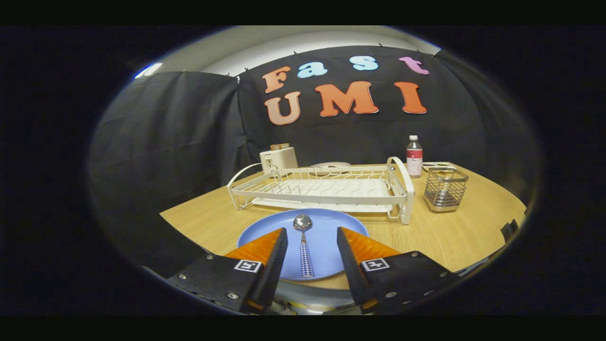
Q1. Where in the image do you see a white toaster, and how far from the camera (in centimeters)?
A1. 278,158, 72.3 cm

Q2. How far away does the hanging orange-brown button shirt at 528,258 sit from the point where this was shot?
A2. No hanging orange-brown button shirt in this image

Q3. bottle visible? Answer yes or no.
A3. Yes

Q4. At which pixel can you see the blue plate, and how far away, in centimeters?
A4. 332,232, 26.6 cm

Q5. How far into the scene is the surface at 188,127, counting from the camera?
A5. 70.2 cm

